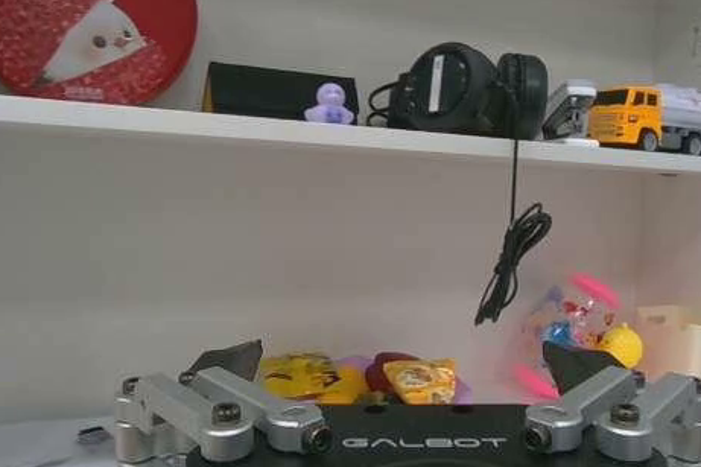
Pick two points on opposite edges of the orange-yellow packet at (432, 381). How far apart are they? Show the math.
Real span ≈ 7.0 cm
Opposite edges: (391, 381), (455, 381)
Span in pixels = 455 − 391 = 64 px
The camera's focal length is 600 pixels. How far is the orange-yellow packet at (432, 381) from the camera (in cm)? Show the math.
Distance from the camera = focal length × real span ÷ span in pixels = 600 × 7.0 ÷ 64 = 65.6 cm
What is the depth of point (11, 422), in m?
0.635
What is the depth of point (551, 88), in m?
0.895
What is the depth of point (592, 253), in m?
0.953
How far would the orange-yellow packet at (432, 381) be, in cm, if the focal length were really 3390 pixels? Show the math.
Distance from the camera = focal length × real span ÷ span in pixels = 3390 × 7.0 ÷ 64 = 370.8 cm
